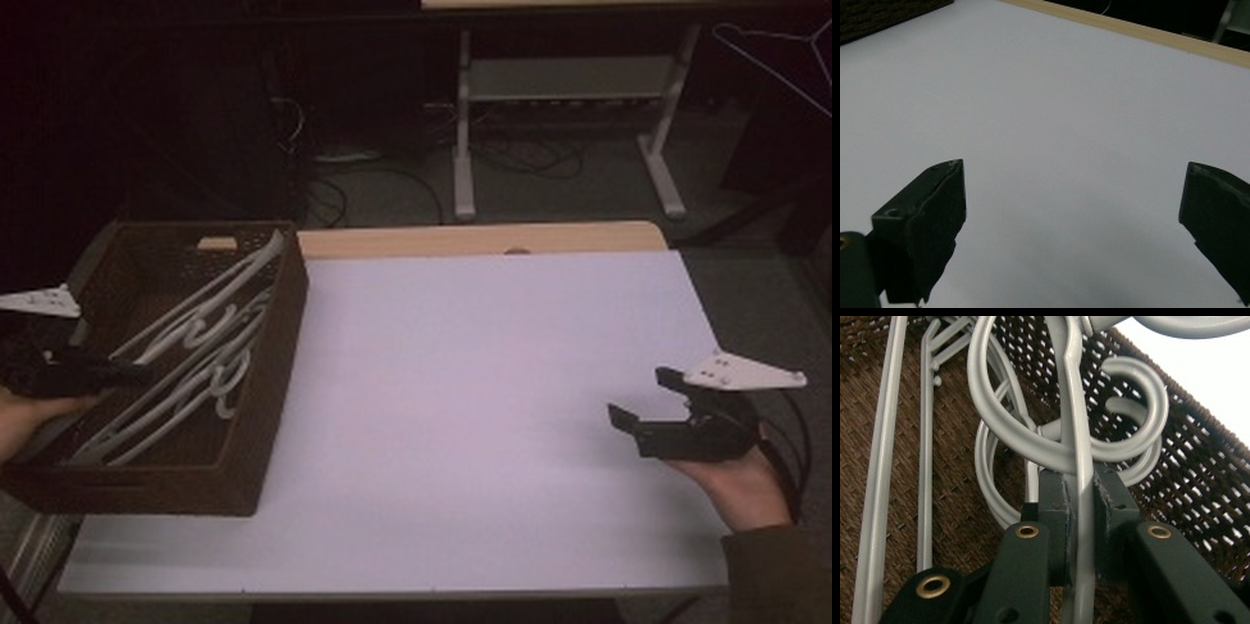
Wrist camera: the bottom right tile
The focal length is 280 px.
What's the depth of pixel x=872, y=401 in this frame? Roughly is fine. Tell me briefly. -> About 26 cm.
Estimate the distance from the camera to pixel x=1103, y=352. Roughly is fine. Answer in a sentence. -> The depth is 19 cm.
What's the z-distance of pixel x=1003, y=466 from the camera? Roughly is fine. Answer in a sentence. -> I'd estimate 25 cm.
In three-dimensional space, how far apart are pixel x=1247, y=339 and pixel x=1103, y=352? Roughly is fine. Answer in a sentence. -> It's about 35 cm.
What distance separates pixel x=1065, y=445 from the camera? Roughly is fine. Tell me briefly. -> Roughly 11 cm.
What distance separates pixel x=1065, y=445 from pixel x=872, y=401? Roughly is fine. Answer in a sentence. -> The distance is about 23 cm.
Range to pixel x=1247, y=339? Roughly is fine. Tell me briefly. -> Looks like 40 cm.
